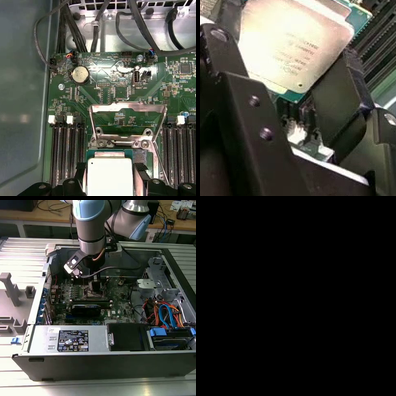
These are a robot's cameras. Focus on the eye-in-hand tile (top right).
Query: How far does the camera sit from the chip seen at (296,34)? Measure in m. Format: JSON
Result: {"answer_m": 0.141}
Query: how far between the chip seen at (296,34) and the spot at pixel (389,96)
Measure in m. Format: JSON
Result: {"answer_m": 0.086}
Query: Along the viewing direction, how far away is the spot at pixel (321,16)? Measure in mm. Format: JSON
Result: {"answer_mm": 136}
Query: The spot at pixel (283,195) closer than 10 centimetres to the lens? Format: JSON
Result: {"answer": true}
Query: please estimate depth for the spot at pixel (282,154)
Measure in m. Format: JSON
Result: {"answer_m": 0.078}
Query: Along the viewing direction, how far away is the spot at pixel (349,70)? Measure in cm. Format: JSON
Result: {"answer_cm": 14.0}
